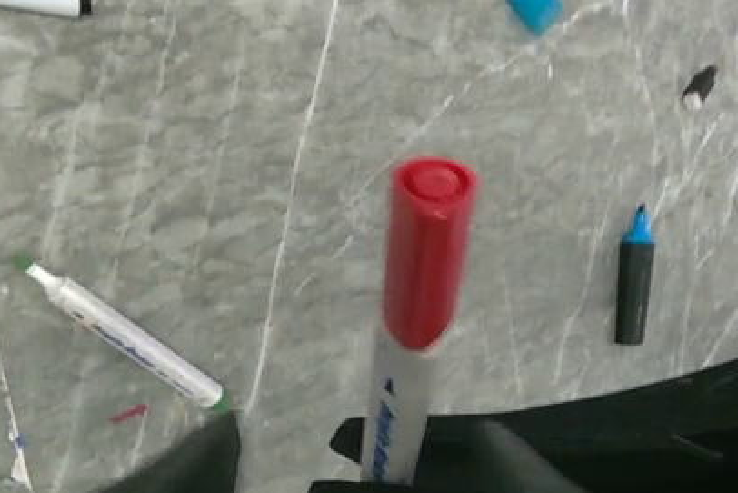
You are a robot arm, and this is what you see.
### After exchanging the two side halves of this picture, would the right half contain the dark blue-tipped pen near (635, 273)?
No.

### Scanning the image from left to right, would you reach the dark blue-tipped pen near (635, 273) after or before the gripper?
After.

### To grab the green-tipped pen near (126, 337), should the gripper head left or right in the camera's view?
Left.

